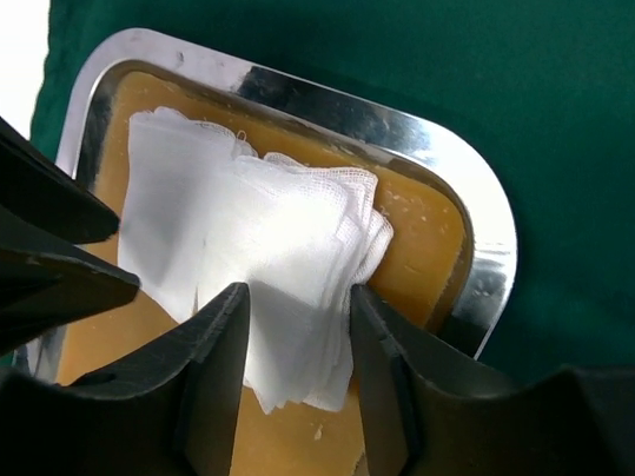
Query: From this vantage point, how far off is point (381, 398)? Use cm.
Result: About 8.5 centimeters.
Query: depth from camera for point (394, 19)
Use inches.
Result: About 5.5 inches.
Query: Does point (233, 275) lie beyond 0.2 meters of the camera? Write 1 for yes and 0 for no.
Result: 0
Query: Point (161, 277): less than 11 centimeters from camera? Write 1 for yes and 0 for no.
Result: 0
